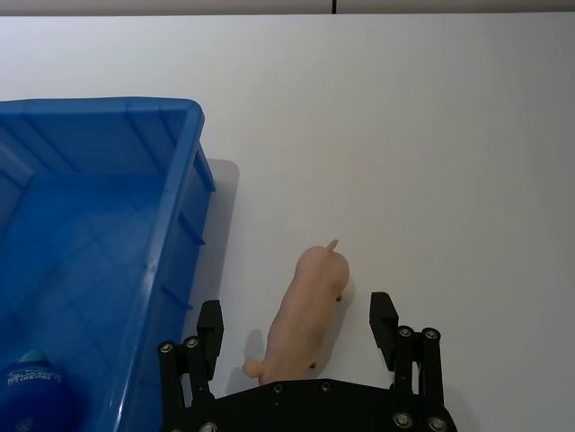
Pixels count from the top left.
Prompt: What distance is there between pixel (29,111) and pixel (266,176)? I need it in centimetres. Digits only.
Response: 17.4

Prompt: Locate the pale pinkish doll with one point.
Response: (305,310)

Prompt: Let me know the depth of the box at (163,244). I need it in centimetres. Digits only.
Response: 18.3

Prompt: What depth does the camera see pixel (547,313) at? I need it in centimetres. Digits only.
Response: 21.8

